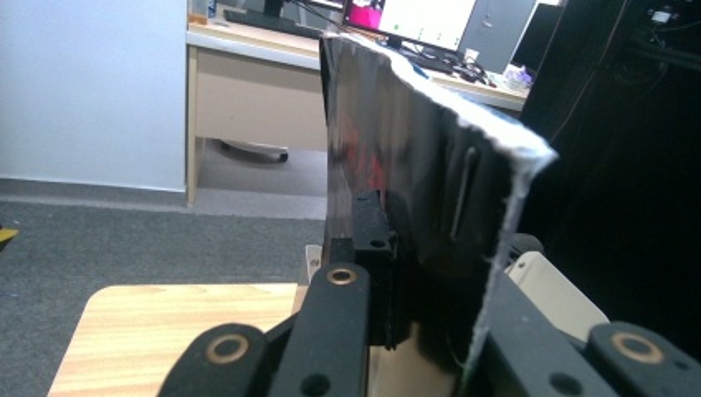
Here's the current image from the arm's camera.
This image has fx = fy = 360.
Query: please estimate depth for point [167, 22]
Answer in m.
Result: around 1.18 m
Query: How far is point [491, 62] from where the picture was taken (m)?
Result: around 2.13 m
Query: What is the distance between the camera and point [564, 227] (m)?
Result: around 1.58 m
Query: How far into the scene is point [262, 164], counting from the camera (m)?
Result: around 2.05 m
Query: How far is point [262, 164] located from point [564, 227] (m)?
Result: around 1.56 m
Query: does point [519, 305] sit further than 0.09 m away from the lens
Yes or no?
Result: no
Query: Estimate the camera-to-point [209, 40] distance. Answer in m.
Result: around 1.24 m
